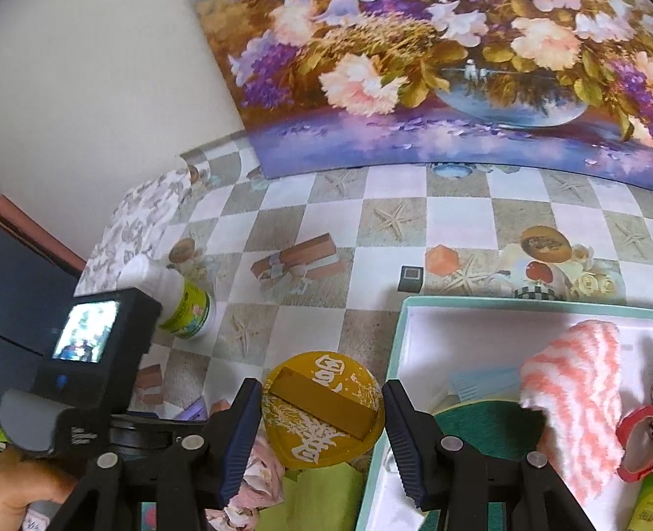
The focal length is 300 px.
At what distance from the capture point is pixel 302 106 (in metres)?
0.303

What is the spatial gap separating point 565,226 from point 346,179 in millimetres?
242

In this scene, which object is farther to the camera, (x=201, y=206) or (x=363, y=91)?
(x=201, y=206)

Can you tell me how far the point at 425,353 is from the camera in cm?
20.8

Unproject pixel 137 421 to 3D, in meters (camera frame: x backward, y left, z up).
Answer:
(-0.124, 0.105, -0.082)

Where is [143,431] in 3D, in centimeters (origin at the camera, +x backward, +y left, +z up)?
(-12.3, 10.1, -8.7)

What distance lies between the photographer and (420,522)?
0.470 feet

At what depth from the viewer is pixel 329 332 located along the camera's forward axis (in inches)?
9.78

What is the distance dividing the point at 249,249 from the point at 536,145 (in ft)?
1.117

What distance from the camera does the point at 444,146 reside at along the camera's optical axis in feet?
0.942

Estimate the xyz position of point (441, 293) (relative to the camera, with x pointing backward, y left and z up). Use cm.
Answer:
(-23.1, -9.4, -2.1)

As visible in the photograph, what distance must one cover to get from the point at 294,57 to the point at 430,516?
404mm

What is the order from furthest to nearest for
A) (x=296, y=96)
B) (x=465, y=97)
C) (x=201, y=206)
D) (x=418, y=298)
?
(x=201, y=206) → (x=296, y=96) → (x=465, y=97) → (x=418, y=298)

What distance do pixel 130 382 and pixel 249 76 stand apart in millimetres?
323

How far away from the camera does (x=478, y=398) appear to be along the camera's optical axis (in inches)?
6.38

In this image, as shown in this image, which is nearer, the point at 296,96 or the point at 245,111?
the point at 296,96

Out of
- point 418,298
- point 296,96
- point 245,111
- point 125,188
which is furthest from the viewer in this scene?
point 125,188

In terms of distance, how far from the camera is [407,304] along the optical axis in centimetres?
20.8

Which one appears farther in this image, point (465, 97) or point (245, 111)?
point (245, 111)

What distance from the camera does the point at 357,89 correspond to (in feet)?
0.894

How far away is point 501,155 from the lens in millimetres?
268

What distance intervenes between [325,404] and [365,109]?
0.943 feet

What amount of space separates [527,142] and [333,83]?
0.210m
